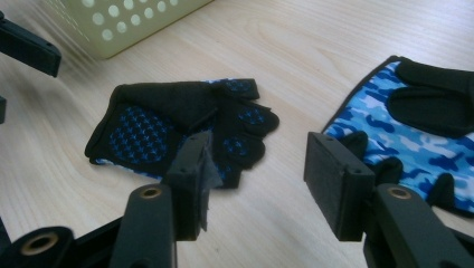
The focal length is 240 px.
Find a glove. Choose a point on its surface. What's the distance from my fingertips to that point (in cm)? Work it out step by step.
Where the fingertips would meet: pixel (255, 148), depth ≈ 11.2 cm
Glove: pixel (159, 113), depth ≈ 17.1 cm
Forward = object depth - fingertip depth = 17.1 - 11.2 = 5.9 cm
Right of the fingertips ≈ -6.3 cm
Down from the fingertips ≈ -2.1 cm
Distance = √(forward² + right² + down²) = √(5.9² + (-6.3)² + (-2.1)²) = 8.9 cm
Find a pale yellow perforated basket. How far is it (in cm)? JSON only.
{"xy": [107, 24], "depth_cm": 21.3}
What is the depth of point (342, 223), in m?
0.074
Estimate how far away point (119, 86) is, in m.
0.189
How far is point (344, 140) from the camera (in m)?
0.155
